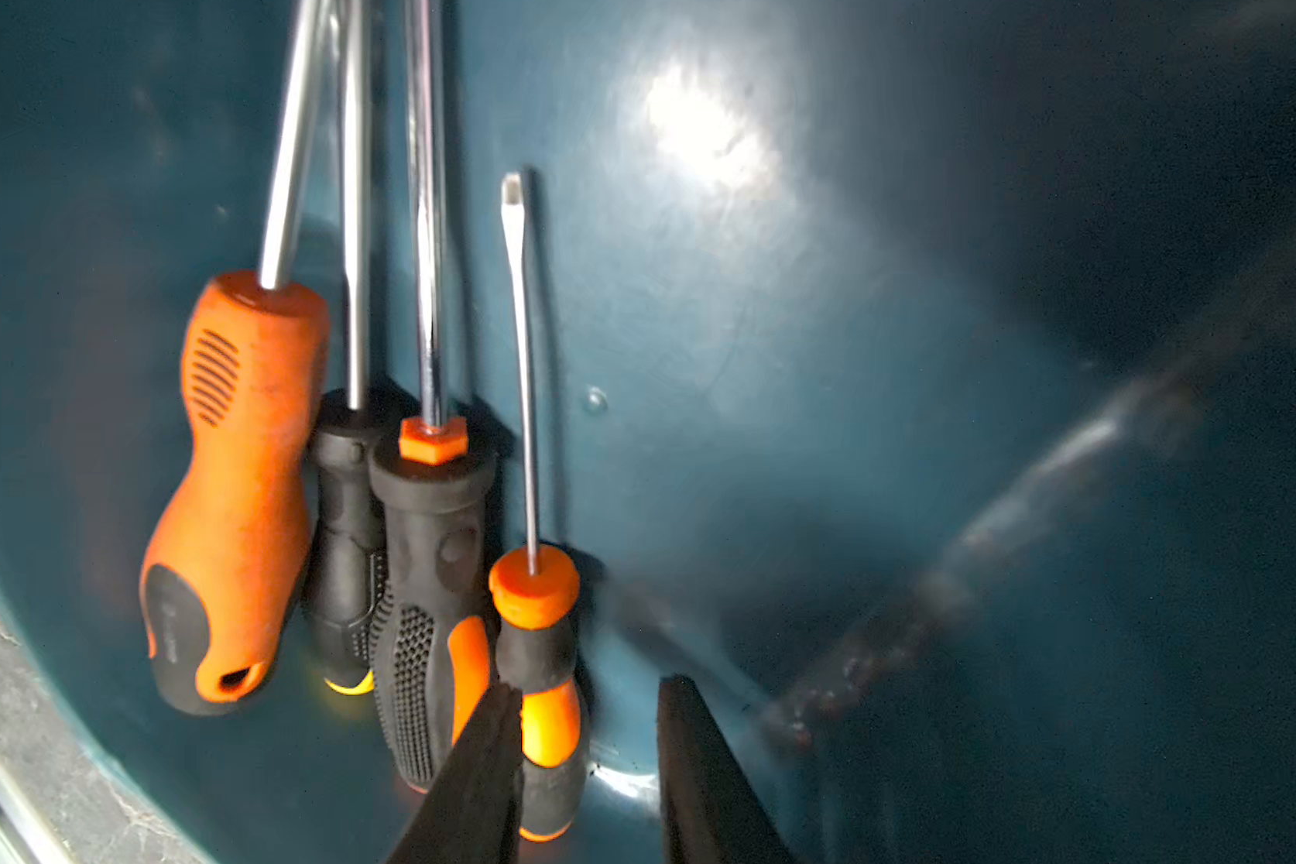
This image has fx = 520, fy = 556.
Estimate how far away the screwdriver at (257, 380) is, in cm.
9.6
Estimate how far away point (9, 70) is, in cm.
6.2
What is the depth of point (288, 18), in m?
0.078
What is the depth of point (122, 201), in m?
0.077
